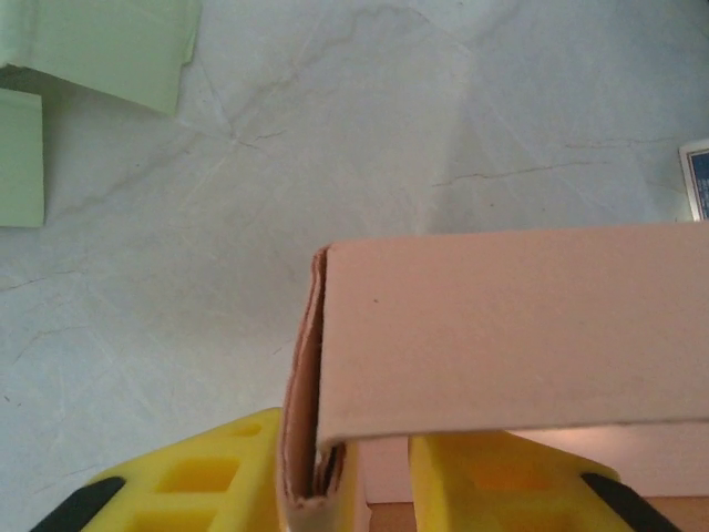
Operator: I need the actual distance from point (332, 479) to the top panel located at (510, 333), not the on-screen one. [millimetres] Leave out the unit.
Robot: 33
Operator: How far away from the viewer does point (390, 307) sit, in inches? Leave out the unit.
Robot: 2.6
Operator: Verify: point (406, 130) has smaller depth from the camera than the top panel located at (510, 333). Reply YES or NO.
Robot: NO
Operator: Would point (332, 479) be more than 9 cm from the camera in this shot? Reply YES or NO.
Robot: NO
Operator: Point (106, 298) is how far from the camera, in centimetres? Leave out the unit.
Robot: 12.5
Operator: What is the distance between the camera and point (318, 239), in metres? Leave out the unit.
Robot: 0.139
